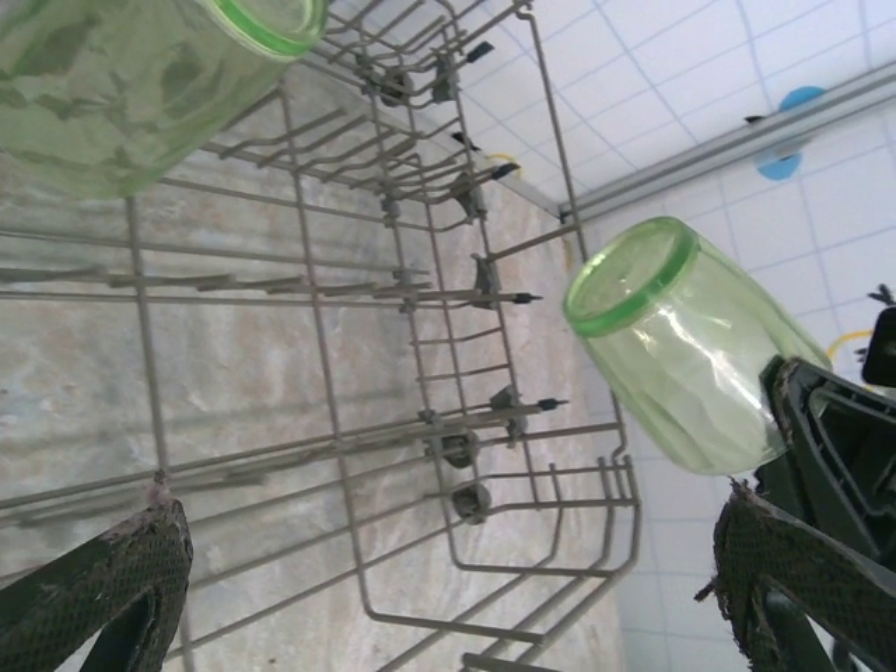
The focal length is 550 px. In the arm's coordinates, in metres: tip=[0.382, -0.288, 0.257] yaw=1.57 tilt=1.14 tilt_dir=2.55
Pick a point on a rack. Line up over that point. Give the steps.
Rack: pixel (409, 461)
Going straight down, the gripper lands at: (35, 546)
Gap right in the image ≈ 0.236 m
Gap up in the image ≈ 0.065 m
Image right, in the arm's axes = (cos(yaw), sin(yaw)) = (cos(1.57), sin(1.57)) = (0.001, 1.000)
Image up, in the arm's axes = (-sin(yaw), cos(yaw)) = (-1.000, 0.001)
Move = gap right · image right + gap up · image up = 0.236 · (0.001, 1.000) + 0.065 · (-1.000, 0.001) = (-0.065, 0.236) m
New position = tip + move = (0.382, -0.288) + (-0.065, 0.236) = (0.317, -0.052) m
Distance to move = √((-0.065)² + 0.236²) = 0.245 m
Lined up before moving (within 0.02 m)? 0.245 ≥ 0.02, so no
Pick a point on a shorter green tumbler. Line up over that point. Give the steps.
Shorter green tumbler: pixel (679, 329)
Going straight down, the gripper lands at: (35, 546)
Gap right in the image ≈ 0.128 m
Gap up in the image ≈ 0.075 m
Image right, in the arm's axes = (cos(yaw), sin(yaw)) = (cos(1.57), sin(1.57)) = (0.001, 1.000)
Image up, in the arm's axes = (-sin(yaw), cos(yaw)) = (-1.000, 0.001)
Move = gap right · image right + gap up · image up = 0.128 · (0.001, 1.000) + 0.075 · (-1.000, 0.001) = (-0.075, 0.128) m
New position = tip + move = (0.382, -0.288) + (-0.075, 0.128) = (0.307, -0.160) m
Distance to move = √((-0.075)² + 0.128²) = 0.148 m
Lined up before moving (within 0.02 m)? 0.148 ≥ 0.02, so no
